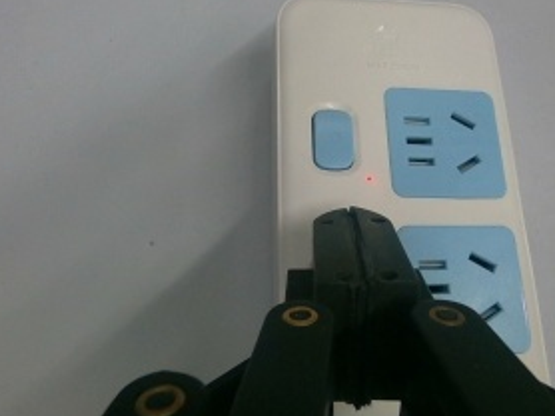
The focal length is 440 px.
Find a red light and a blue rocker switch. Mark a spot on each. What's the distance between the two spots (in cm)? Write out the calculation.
Red light: pixel (370, 179), depth ≈ 12.2 cm
Blue rocker switch: pixel (332, 137), depth ≈ 12.4 cm
Offset in the image plane ≈ 1.6 cm
Depth offset = 12.4 − 12.2 = 0.2 cm
Total distance = √(offset in the image plane² + depth offset²) = √(1.6² + 0.2²) = 1.6 cm
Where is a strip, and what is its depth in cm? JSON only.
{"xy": [406, 107], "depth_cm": 12.9}
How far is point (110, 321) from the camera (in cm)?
12.9
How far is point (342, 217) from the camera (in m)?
0.11
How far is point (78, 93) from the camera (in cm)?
14.6
